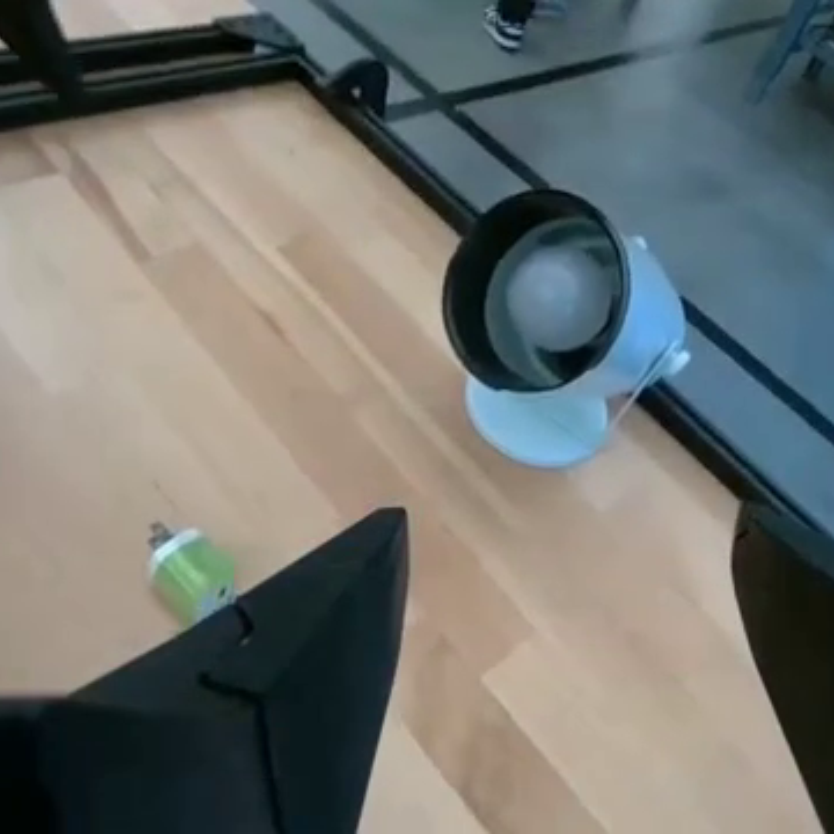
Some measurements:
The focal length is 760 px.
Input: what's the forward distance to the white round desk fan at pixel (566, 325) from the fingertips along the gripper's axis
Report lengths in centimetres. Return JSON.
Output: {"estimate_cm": 30.5}
